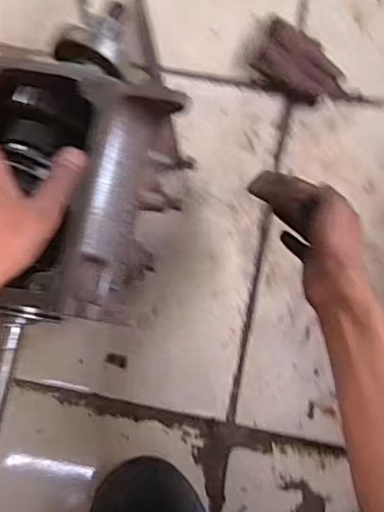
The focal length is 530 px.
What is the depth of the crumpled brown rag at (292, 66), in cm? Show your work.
Edges: (260, 35), (348, 96)
Actual size ≈ 13.0 cm
Size in the image = √((348 - 260)² + (96 - 35)²) = 107 px
Distance = focal length · actual size / size in the image = 530 · 13.0 / 107 = 64.4 cm
